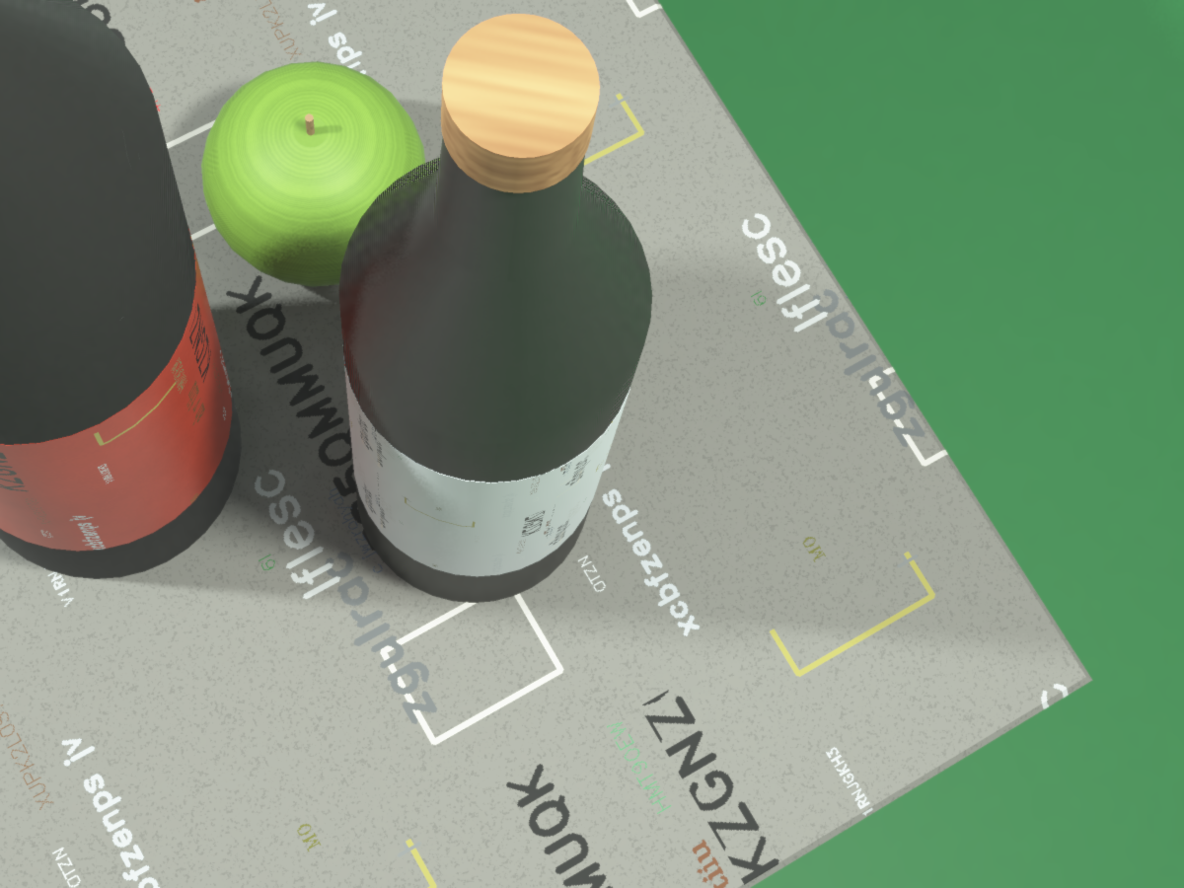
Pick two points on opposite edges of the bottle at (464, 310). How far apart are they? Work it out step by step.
Physical span ≈ 7.4 cm
Edge pixels: (341, 320), (651, 295)
Apparent span = √((651 - 341)² + (320 - 295)²) = 311 px
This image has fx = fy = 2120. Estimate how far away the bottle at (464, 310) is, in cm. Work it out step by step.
Depth = focal length × physical span / apparent span = 2120 × 7.4 / 311 = 50.4 cm
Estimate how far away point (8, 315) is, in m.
0.45
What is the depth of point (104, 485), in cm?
57.4
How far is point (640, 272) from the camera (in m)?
0.51
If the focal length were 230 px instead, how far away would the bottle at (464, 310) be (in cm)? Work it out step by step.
Depth = focal length × physical span / apparent span = 230 × 7.4 / 311 = 5.5 cm
